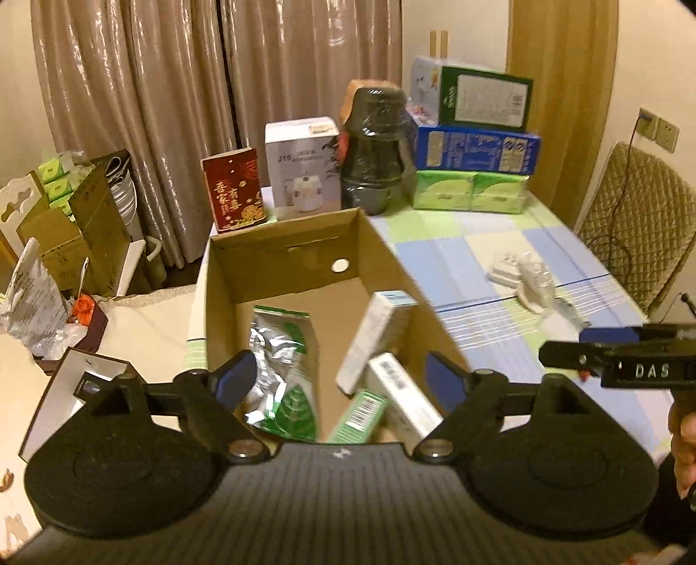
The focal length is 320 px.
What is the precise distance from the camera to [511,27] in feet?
1.83

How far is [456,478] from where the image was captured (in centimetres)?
5.0

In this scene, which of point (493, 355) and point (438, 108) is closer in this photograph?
point (493, 355)

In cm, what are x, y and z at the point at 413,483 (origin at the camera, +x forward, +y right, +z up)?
(5.0, 1.3, -3.8)

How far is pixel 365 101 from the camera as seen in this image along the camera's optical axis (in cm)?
51.5

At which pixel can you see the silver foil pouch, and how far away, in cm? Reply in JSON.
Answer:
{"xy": [281, 348], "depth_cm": 37.4}

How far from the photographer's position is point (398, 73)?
1.30 m

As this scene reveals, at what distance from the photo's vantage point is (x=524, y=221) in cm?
64.7

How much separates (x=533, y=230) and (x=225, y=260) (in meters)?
0.62

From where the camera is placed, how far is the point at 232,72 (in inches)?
47.48

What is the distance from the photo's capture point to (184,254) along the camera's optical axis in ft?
5.60

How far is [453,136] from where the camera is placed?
56.6 cm

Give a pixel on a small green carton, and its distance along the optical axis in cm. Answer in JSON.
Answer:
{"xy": [359, 417], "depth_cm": 29.2}

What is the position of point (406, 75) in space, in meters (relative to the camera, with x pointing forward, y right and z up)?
(1.266, 0.296, 0.921)

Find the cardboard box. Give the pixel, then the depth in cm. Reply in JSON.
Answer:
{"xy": [383, 257], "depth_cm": 39.5}

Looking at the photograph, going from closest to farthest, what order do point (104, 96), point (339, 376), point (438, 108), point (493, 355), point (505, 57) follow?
point (339, 376) < point (493, 355) < point (438, 108) < point (505, 57) < point (104, 96)

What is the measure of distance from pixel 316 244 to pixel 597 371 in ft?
1.24

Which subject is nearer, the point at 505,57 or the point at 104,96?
the point at 505,57

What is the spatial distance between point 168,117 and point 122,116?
0.24 meters

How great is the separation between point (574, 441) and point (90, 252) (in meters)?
1.19

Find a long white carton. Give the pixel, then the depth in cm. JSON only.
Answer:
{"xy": [374, 339], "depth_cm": 32.4}
